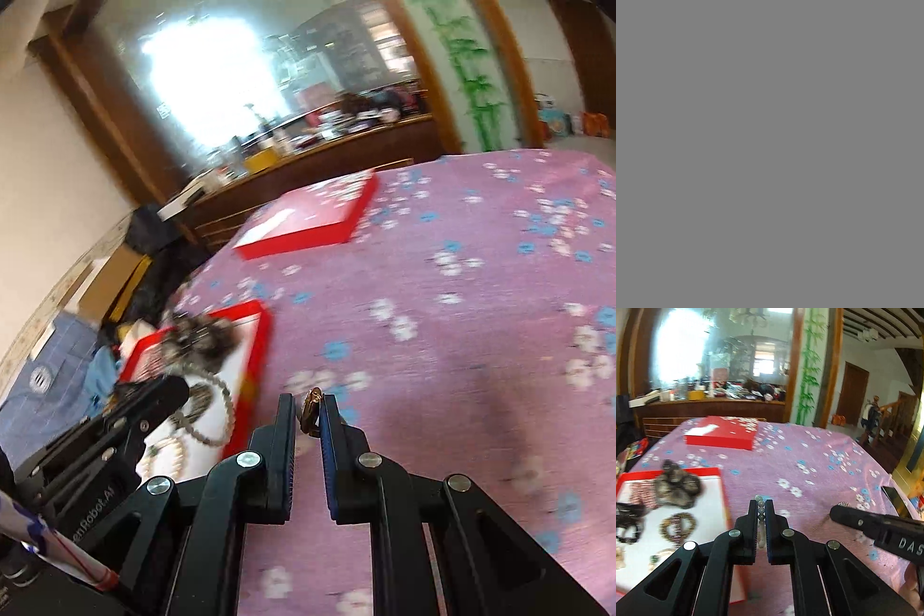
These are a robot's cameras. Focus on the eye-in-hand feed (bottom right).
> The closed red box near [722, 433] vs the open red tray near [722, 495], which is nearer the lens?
The open red tray
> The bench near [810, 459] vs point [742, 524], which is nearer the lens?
Point [742, 524]
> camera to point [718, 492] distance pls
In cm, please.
28.0 cm
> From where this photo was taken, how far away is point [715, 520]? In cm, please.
22.3 cm
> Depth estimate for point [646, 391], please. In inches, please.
31.5 in
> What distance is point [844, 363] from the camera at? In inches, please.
127.5 in
